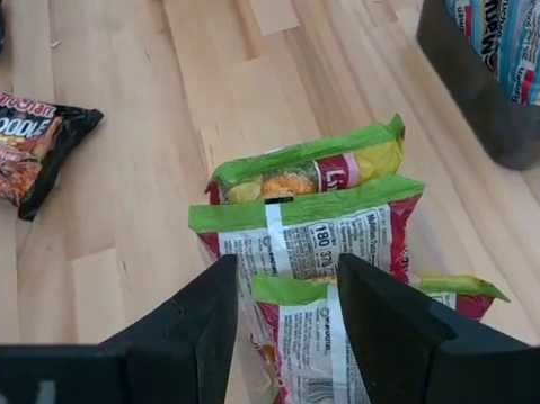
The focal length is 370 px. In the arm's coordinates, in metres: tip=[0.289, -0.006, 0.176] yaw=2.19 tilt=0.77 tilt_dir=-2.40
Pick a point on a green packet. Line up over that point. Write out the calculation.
Green packet: at (324, 164)
Spot straight below the gripper: (298, 304)
Gap right in the image: about 0.017 m
Gap up in the image: about 0.068 m
Image right, in the arm's axes = (cos(yaw), sin(yaw)) = (cos(2.19), sin(2.19)) = (-0.580, 0.814)
Image up, in the arm's axes = (-sin(yaw), cos(yaw)) = (-0.814, -0.580)
Move = gap right * image right + gap up * image up = 0.017 * (-0.580, 0.814) + 0.068 * (-0.814, -0.580) = (-0.065, -0.026) m
New position = tip + move = (0.289, -0.006) + (-0.065, -0.026) = (0.224, -0.032) m
Distance to move = sqrt((-0.065)^2 + (-0.026)^2) = 0.070 m
Lined up to begin with (within 0.02 m)? 0.070 >= 0.02, so no
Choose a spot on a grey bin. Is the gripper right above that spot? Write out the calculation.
Grey bin: at (527, 136)
Spot straight below the gripper: (298, 304)
Gap right in the image: about 0.172 m
Gap up in the image: about 0.126 m
Image right, in the arm's axes = (cos(yaw), sin(yaw)) = (cos(2.19), sin(2.19)) = (-0.580, 0.814)
Image up, in the arm's axes = (-sin(yaw), cos(yaw)) = (-0.814, -0.580)
Move = gap right * image right + gap up * image up = 0.172 * (-0.580, 0.814) + 0.126 * (-0.814, -0.580) = (-0.202, 0.067) m
New position = tip + move = (0.289, -0.006) + (-0.202, 0.067) = (0.087, 0.061) m
Distance to move = sqrt((-0.202)^2 + 0.067^2) = 0.213 m
Lined up (within 0.02 m)? 0.213 >= 0.02, so no
